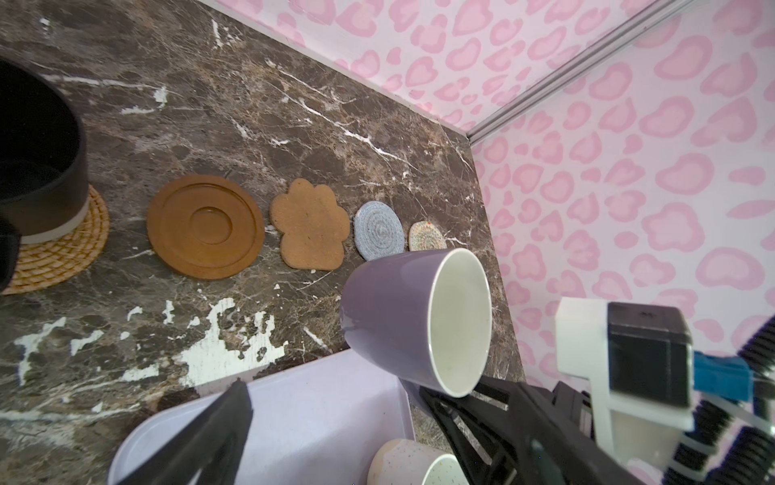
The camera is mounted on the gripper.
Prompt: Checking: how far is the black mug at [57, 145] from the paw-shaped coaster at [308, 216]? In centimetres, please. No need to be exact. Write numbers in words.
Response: Twenty-three centimetres

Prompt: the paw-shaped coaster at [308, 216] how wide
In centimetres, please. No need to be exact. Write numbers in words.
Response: Eleven centimetres

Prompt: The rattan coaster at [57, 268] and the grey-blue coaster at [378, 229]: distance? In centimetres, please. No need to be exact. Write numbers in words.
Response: Thirty-five centimetres

